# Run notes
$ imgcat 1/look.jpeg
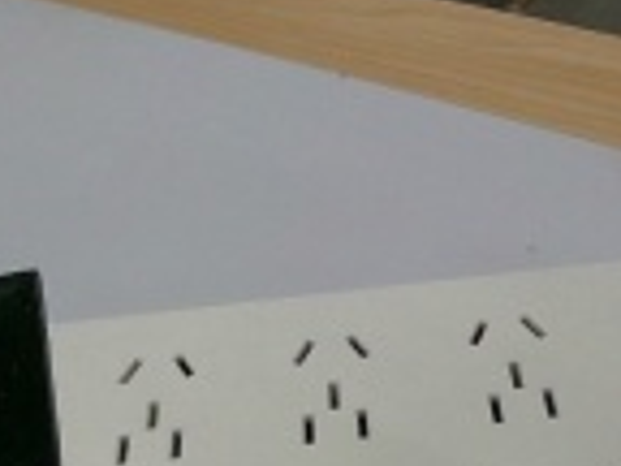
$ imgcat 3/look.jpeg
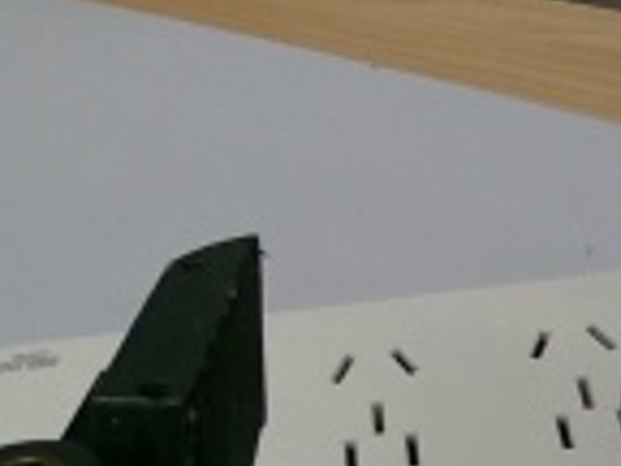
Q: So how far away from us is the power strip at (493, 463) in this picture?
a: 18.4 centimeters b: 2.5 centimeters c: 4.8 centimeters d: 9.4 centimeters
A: a
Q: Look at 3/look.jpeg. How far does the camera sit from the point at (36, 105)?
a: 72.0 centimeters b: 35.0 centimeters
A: b
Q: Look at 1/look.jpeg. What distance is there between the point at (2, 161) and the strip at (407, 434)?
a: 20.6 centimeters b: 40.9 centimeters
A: a
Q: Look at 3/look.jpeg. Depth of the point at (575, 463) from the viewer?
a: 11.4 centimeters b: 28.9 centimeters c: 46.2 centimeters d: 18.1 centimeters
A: d
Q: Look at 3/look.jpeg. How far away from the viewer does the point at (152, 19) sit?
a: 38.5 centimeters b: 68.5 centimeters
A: a
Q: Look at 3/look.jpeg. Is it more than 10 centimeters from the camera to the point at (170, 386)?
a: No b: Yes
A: a
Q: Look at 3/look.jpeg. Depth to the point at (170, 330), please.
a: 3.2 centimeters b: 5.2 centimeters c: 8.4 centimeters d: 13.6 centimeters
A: c
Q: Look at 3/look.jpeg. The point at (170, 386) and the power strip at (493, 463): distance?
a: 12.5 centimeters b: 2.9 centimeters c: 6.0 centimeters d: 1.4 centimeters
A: a
